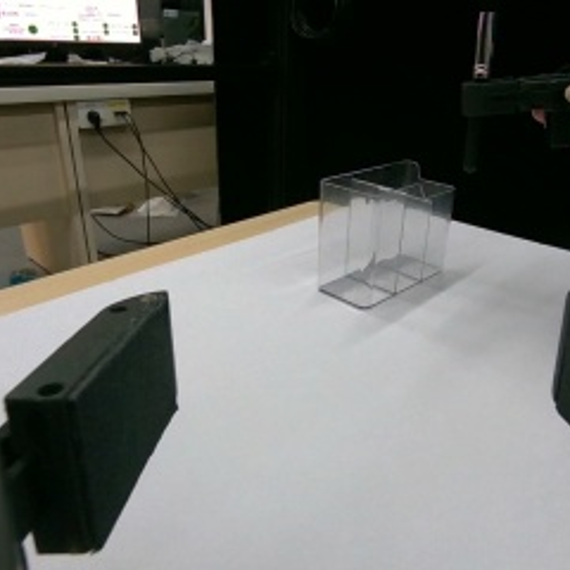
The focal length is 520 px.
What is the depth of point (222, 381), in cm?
34.6
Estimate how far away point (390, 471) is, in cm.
27.8
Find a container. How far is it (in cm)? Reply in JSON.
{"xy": [388, 233], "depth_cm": 42.8}
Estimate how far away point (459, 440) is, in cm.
30.2
